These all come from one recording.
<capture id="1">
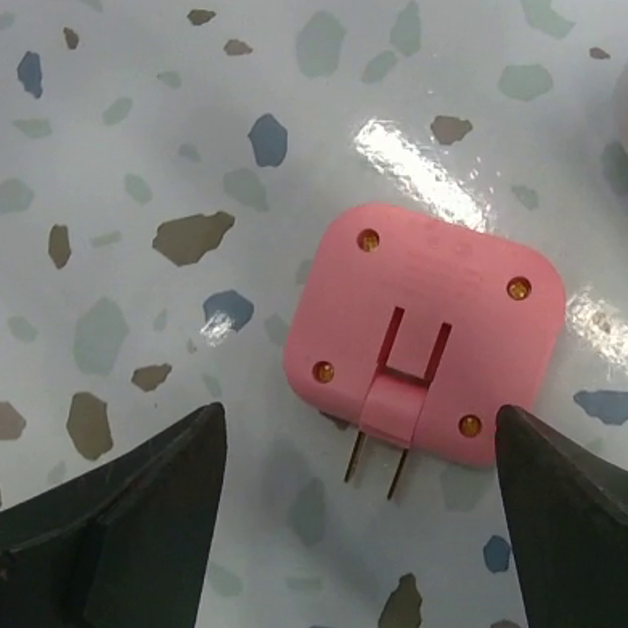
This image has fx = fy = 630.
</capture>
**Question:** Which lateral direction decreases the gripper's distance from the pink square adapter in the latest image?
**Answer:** Right.

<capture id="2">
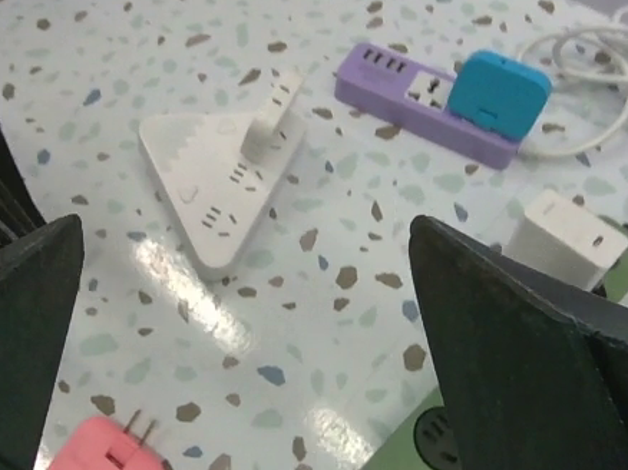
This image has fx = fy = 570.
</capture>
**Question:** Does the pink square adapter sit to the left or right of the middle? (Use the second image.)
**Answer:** Left.

